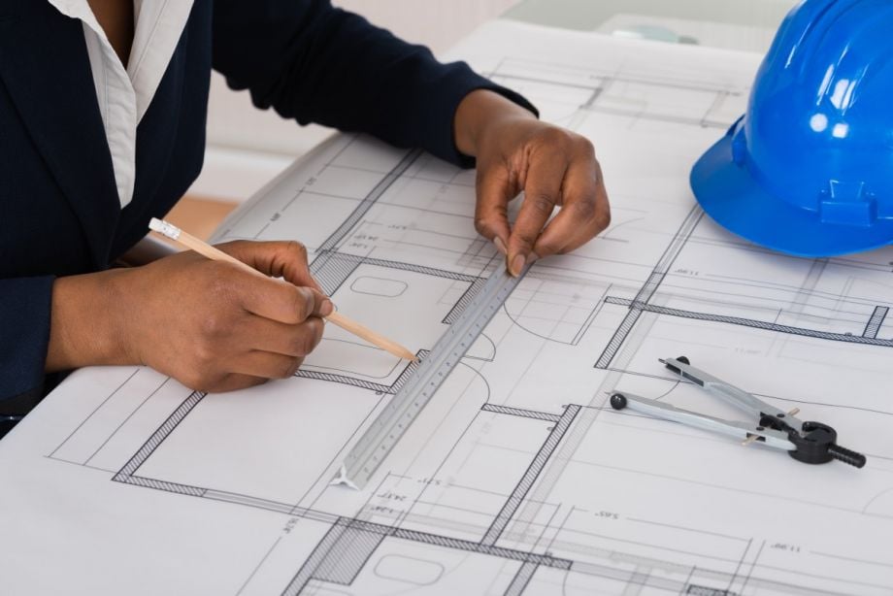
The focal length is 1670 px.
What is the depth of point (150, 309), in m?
0.989
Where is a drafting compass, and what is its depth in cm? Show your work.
Pixel: (748, 432)
Edges: (614, 393), (863, 455)
Apparent size = √((863 − 614)² + (455 − 393)²) = 257 px
Actual size ≈ 14.3 cm
Depth = focal length × actual size ÷ apparent size = 1670 × 14.3 ÷ 257 = 92.9 cm
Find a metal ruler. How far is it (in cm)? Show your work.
Pixel: (425, 380)
Edges: (344, 483), (524, 270)
Apparent size = √((524 − 344)² + (483 − 270)²) = 279 px
Actual size ≈ 16.6 cm
Depth = focal length × actual size ÷ apparent size = 1670 × 16.6 ÷ 279 = 99.4 cm
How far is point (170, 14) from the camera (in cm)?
110.2
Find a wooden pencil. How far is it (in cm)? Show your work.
Pixel: (222, 256)
Edges: (150, 221), (416, 359)
Apparent size = √((416 − 150)² + (359 − 221)²) = 300 px
Actual size ≈ 17.6 cm
Depth = focal length × actual size ÷ apparent size = 1670 × 17.6 ÷ 300 = 98.0 cm
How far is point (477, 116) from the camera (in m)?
1.228
